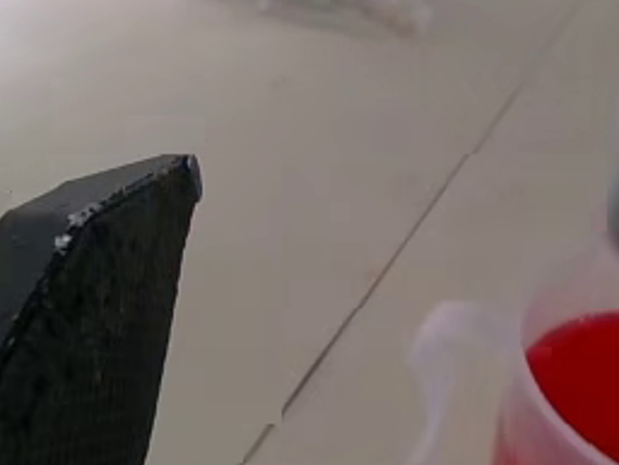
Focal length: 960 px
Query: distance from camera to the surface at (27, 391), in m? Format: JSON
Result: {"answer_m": 0.068}
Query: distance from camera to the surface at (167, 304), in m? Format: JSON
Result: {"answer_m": 0.094}
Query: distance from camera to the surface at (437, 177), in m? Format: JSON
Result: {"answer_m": 0.444}
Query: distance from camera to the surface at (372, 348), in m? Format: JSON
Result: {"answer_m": 0.359}
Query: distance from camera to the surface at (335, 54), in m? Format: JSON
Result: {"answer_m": 0.531}
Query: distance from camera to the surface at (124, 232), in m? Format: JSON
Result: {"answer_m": 0.084}
